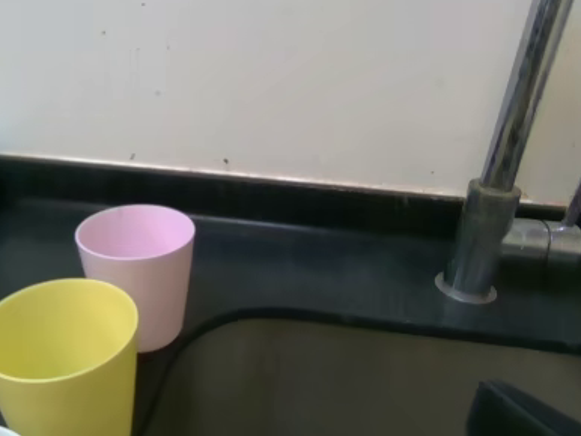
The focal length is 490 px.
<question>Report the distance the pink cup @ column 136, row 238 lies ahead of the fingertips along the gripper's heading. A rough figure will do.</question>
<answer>Approx. 242 millimeters</answer>
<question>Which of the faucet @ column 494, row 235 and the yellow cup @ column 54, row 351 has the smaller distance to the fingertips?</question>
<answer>The yellow cup</answer>
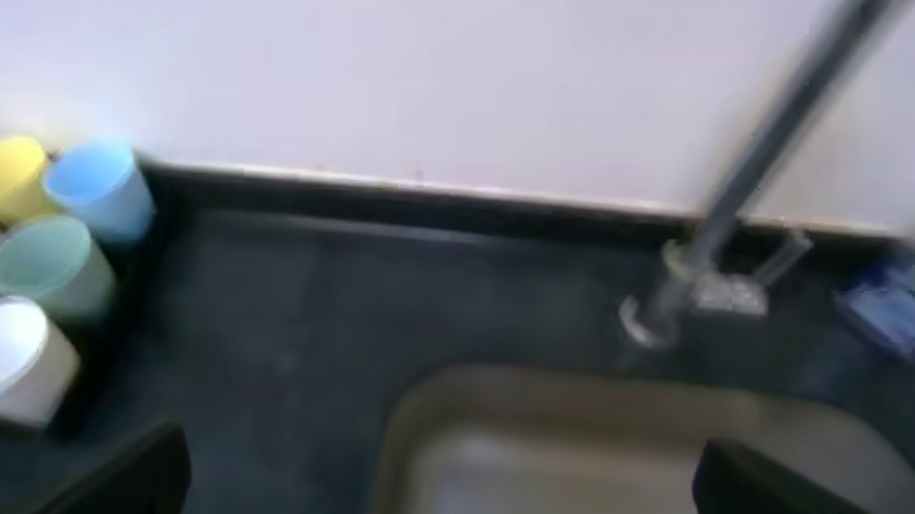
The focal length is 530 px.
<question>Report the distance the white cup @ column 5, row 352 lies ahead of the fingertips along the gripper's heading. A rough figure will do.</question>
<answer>Approx. 222 millimeters</answer>
